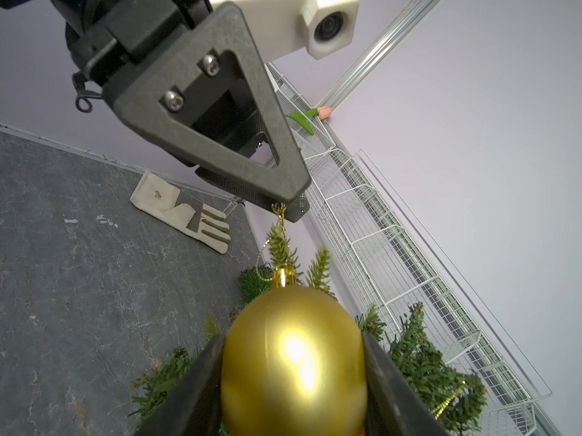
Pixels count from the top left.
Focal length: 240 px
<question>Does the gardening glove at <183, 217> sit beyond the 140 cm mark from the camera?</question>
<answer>no</answer>
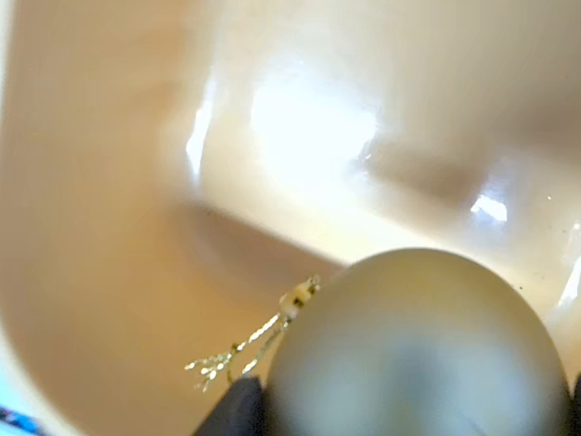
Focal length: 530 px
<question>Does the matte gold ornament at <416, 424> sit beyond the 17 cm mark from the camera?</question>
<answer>no</answer>
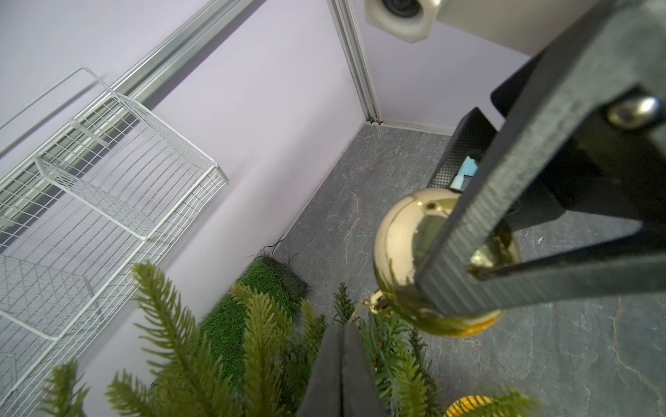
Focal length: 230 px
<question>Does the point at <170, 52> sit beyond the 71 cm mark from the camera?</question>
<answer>no</answer>
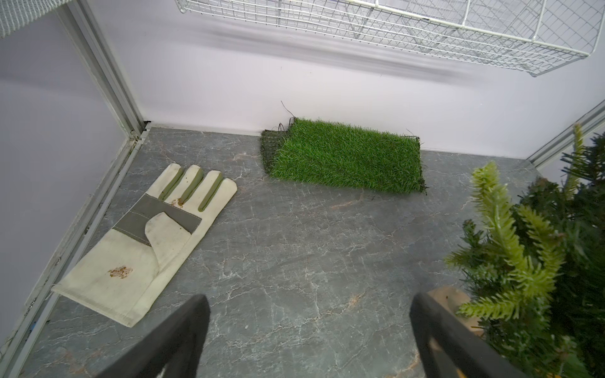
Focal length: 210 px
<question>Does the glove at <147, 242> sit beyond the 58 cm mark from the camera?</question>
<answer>no</answer>
